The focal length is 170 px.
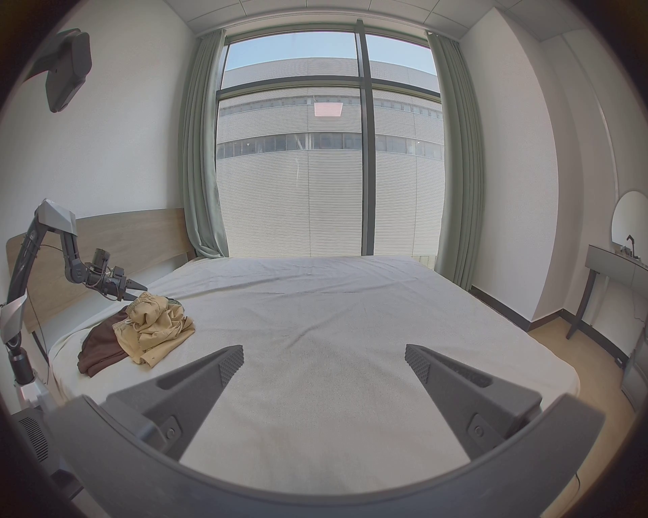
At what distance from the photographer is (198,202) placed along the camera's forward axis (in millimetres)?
1260

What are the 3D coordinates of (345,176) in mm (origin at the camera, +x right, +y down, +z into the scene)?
(184, -733, 1462)

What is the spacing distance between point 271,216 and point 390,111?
1.432 metres

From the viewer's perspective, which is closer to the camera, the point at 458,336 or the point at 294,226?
the point at 458,336

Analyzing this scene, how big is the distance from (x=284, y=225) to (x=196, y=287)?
2.995 feet

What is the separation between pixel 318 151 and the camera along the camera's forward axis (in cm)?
139.0

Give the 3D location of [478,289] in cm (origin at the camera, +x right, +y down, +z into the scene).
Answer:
(151.3, 29.6, 136.1)

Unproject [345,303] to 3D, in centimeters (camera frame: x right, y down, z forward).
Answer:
(8.9, 18.3, 71.6)

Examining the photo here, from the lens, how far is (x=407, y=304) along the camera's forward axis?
2.229 ft

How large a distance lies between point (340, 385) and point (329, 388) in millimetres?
26

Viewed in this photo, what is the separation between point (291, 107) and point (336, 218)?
1118 millimetres

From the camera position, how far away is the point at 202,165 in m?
1.193

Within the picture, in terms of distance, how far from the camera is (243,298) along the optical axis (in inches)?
29.72

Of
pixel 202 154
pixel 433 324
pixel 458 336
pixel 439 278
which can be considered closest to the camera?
pixel 458 336

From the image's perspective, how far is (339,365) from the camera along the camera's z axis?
40.8cm

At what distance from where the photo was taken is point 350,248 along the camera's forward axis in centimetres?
162.3

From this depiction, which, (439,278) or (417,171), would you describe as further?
(417,171)

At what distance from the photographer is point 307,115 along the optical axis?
1.288 meters

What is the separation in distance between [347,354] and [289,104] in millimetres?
1886

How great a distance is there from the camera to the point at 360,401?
30.5 cm

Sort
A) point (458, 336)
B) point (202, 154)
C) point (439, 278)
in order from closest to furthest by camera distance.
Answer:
1. point (458, 336)
2. point (439, 278)
3. point (202, 154)

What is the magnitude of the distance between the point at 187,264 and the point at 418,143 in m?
2.238
